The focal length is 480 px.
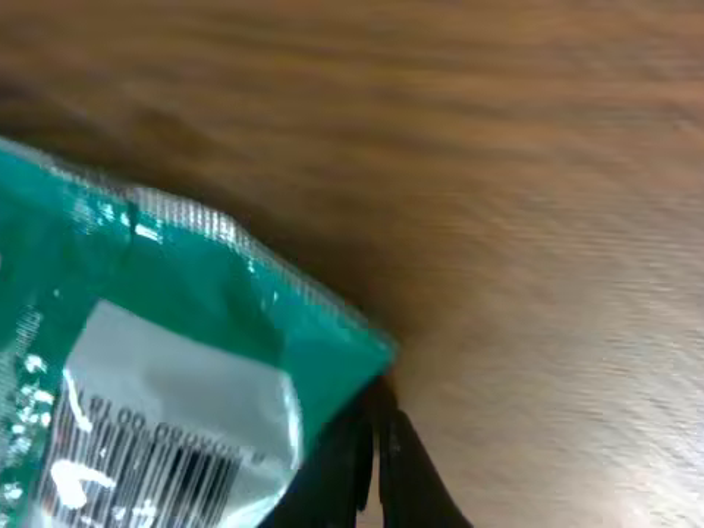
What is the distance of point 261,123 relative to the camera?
9.1 cm

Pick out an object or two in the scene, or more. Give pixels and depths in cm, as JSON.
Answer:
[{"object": "barcode", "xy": [170, 473], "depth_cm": 9.2}]

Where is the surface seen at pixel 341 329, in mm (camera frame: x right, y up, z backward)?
(-2, -12, -91)

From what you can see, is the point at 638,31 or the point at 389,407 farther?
the point at 389,407

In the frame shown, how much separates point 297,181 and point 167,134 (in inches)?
1.09

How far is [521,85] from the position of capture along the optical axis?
8.1cm

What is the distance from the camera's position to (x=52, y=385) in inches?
3.72

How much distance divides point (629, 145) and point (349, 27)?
0.053 m

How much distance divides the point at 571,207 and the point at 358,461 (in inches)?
2.24

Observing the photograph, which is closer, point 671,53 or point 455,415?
point 671,53

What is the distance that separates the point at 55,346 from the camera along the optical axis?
95 millimetres

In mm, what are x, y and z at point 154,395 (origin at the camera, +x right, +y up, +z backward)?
(-38, -25, -93)

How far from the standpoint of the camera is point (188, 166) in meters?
0.095

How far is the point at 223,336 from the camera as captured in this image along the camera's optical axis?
93 mm

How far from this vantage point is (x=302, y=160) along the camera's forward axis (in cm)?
9.1

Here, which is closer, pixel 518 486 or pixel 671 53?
pixel 671 53

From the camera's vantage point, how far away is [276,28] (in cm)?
8.7

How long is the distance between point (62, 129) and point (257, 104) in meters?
0.043
